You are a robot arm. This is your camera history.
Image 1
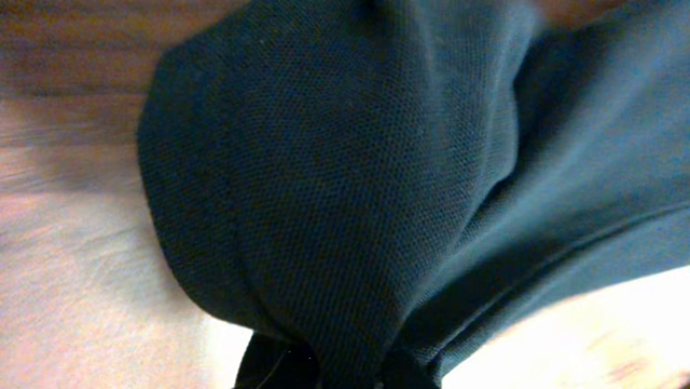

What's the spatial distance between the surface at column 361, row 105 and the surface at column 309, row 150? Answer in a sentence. The vector from the surface at column 361, row 105 to the surface at column 309, row 150 has a length of 2.1 cm.
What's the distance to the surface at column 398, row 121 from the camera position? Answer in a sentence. The distance from the camera to the surface at column 398, row 121 comes out to 10.5 cm.
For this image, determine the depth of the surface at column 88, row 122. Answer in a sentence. Judging by eye, the surface at column 88, row 122 is 10.2 cm from the camera.
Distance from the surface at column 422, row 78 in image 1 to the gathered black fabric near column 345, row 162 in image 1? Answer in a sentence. The gathered black fabric near column 345, row 162 in image 1 and the surface at column 422, row 78 in image 1 sit about 3.8 cm from each other.
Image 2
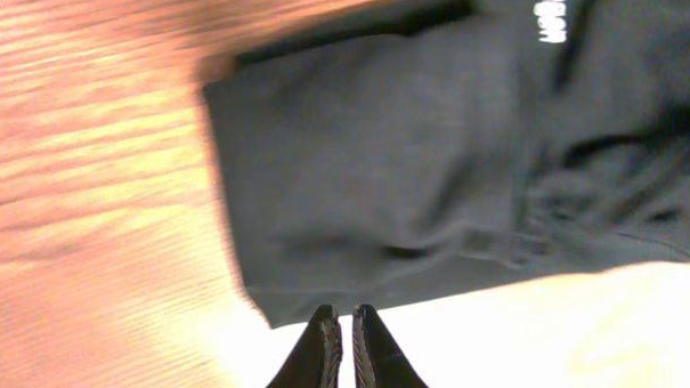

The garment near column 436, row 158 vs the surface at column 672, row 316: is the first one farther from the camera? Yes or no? No
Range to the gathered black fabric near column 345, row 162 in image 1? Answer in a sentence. The distance from the camera to the gathered black fabric near column 345, row 162 in image 1 comes out to 10.3 cm.
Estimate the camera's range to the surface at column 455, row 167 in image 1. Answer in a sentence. The depth of the surface at column 455, row 167 in image 1 is 11.4 cm.
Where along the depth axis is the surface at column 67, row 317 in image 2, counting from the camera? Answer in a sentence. Seen from the camera, the surface at column 67, row 317 in image 2 lies at a depth of 22.2 cm.
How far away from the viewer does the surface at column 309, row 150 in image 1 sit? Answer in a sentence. The camera is separated from the surface at column 309, row 150 in image 1 by 10.5 cm.
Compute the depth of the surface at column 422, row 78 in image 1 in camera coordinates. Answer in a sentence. From the lens, the surface at column 422, row 78 in image 1 is about 11.2 cm away.
